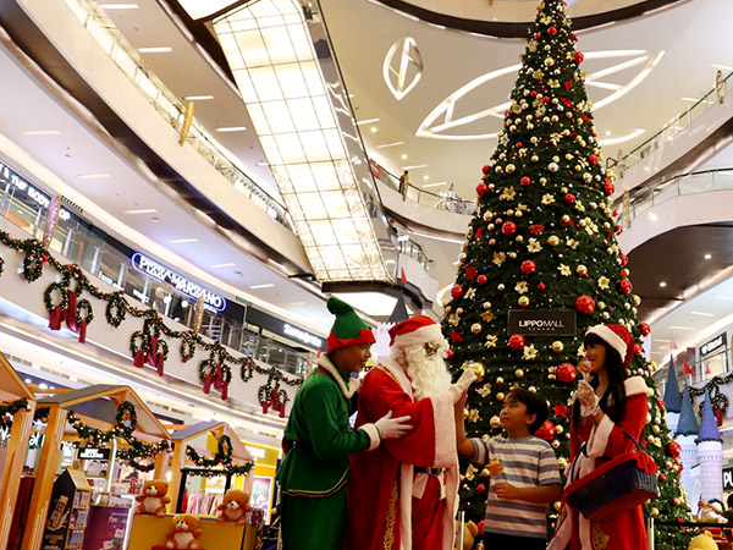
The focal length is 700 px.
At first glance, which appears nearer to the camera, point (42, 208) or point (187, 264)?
point (42, 208)

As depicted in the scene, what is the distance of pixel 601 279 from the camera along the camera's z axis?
19.4ft

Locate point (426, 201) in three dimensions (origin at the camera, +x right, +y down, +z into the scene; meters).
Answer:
(2.01, -2.28, 22.18)

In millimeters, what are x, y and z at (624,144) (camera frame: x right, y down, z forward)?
(8742, -4379, 22836)

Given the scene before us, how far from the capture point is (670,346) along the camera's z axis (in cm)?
2016

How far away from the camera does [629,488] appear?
2.24 metres

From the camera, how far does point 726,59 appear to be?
18544 mm

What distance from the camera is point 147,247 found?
1870 centimetres

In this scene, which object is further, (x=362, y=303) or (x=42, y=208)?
(x=362, y=303)

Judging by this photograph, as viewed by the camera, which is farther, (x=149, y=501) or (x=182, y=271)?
(x=182, y=271)

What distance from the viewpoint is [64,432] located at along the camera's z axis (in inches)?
376

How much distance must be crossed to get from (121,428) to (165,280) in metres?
8.70

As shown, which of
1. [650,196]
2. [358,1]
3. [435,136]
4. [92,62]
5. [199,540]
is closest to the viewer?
[199,540]

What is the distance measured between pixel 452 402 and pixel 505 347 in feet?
9.90

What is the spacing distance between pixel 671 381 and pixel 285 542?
44.0 feet

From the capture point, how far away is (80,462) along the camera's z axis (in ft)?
40.5

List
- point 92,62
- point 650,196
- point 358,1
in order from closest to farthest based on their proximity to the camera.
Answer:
point 92,62
point 650,196
point 358,1

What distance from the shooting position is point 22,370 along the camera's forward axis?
14.2m

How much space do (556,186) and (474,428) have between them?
231cm

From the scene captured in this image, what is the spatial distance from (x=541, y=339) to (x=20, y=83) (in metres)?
10.7

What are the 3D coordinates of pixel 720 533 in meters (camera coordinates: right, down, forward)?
(3.26, 2.39, 5.90)

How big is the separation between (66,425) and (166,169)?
6.76 meters

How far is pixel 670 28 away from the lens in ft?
59.2
